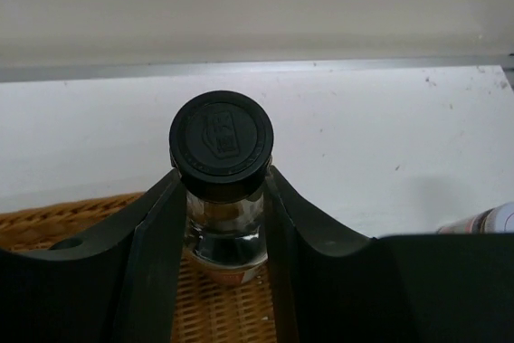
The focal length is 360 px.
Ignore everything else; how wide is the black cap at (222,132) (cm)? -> It measures about 3.4 centimetres.
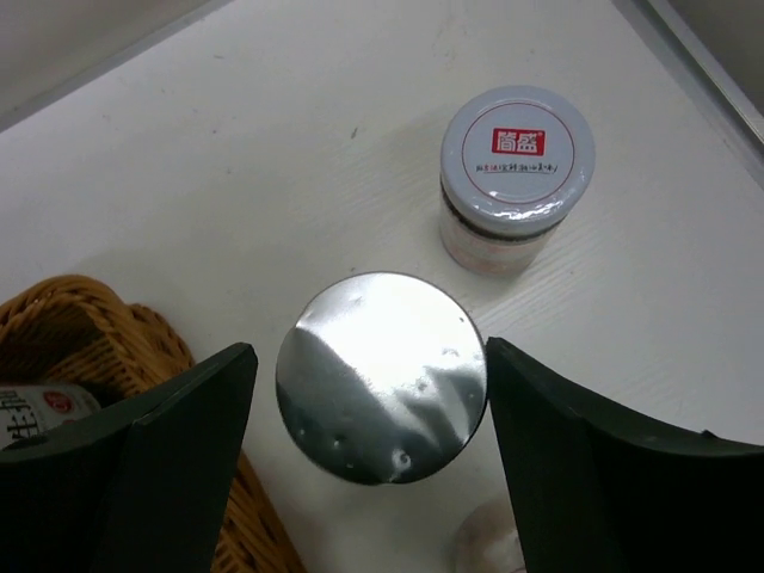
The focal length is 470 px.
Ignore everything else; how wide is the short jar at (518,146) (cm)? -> It measures about 5.8 centimetres.
